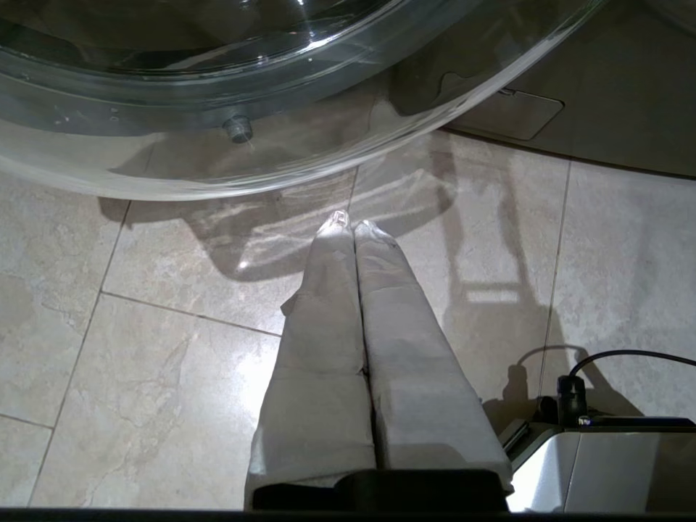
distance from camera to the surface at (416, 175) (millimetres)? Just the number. 774
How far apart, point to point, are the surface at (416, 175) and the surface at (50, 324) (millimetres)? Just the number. 617
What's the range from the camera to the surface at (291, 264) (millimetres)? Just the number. 724
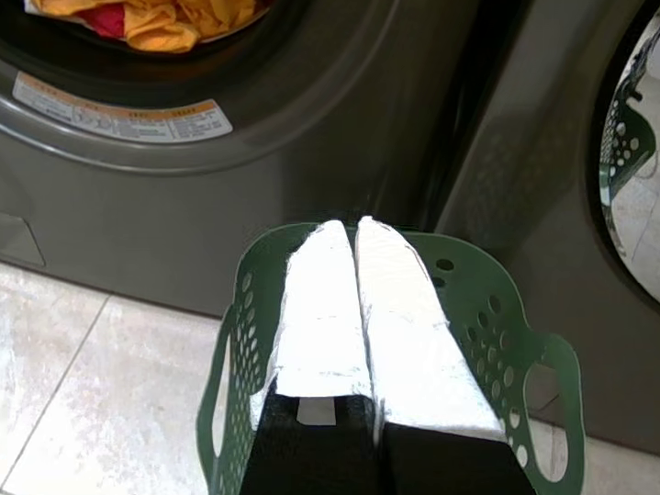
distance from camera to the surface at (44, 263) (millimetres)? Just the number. 829
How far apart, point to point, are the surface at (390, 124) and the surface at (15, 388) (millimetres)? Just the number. 603
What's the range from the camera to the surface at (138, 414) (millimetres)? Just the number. 768
